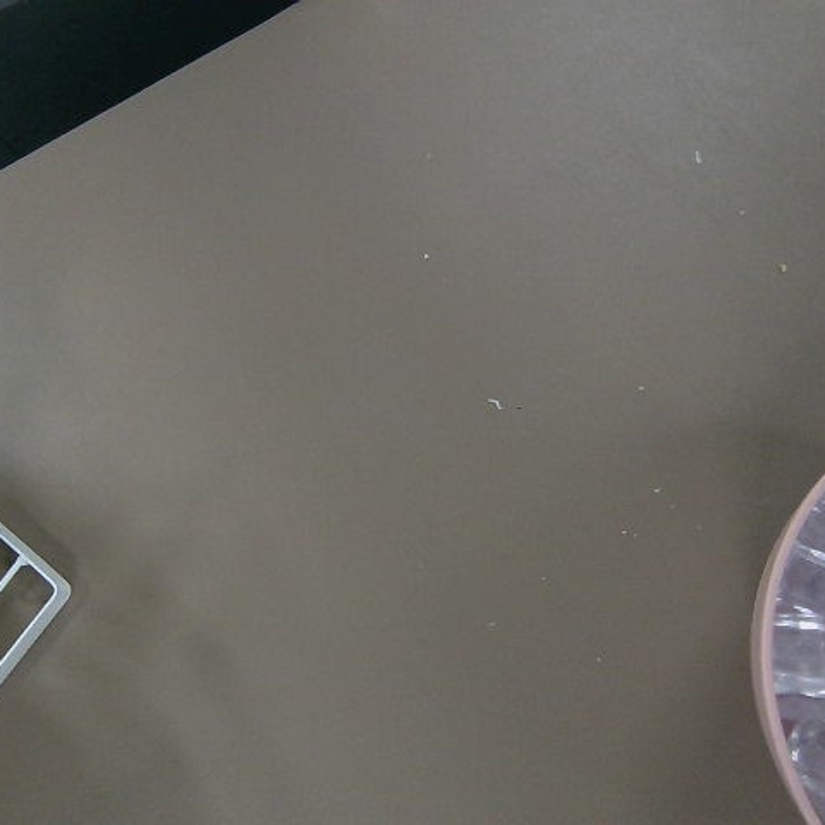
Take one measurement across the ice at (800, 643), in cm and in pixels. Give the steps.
Real size ~ 2.8 cm
Edge pixels: (799, 612), (804, 694)
Size in pixels = sqrt((804 - 799)**2 + (694 - 612)**2) = 82 px
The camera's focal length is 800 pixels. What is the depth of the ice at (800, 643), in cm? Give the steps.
Depth = focal length * real size / size in pixels = 800 * 2.8 / 82 = 27.3 cm
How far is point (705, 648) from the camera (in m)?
0.357
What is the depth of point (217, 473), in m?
0.405
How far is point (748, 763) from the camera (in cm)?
34.4
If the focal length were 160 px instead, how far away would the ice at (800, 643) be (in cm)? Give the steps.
Depth = focal length * real size / size in pixels = 160 * 2.8 / 82 = 5.5 cm
